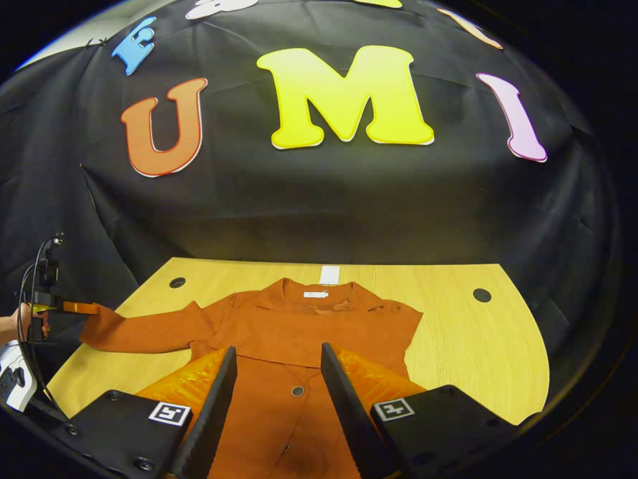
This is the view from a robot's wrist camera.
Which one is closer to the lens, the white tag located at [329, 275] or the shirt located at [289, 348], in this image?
The shirt.
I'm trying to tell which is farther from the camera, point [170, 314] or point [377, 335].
Point [170, 314].
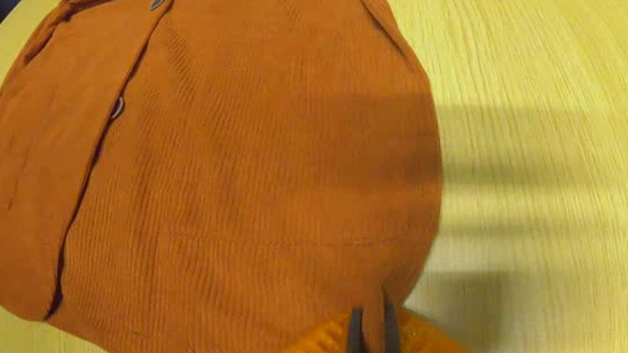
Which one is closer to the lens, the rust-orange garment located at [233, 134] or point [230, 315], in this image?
Point [230, 315].
